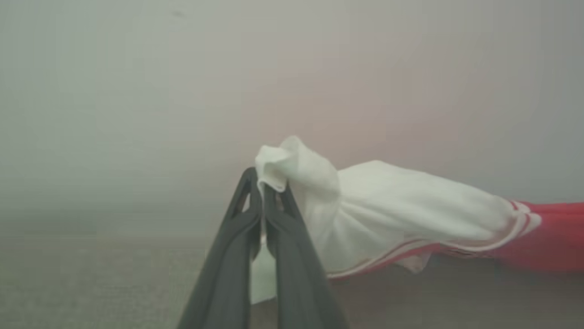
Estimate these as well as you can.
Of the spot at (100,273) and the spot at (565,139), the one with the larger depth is the spot at (565,139).
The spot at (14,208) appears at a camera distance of 33.9 centimeters.
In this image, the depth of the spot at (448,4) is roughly 29.9 centimeters.
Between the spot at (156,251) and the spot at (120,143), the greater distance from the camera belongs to the spot at (120,143).
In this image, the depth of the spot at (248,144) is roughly 36.3 centimeters.
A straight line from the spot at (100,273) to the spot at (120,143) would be 18.7 centimeters long.
